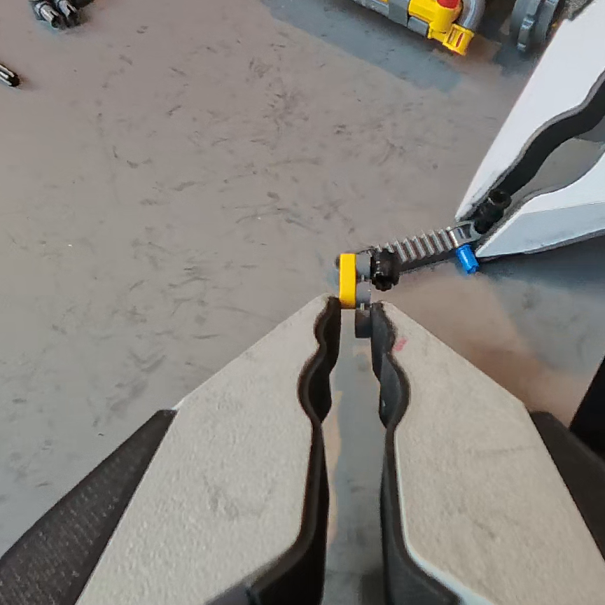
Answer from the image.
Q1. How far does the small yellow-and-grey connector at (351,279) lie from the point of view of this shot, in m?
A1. Roughly 0.147 metres from the viewpoint.

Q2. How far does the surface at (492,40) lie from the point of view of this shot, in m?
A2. Roughly 0.242 metres from the viewpoint.

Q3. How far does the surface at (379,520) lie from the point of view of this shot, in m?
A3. Roughly 0.145 metres from the viewpoint.

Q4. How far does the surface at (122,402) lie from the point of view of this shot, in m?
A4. Roughly 0.160 metres from the viewpoint.

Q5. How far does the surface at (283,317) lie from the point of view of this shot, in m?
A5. Roughly 0.175 metres from the viewpoint.

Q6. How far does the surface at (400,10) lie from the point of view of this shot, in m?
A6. Roughly 0.215 metres from the viewpoint.

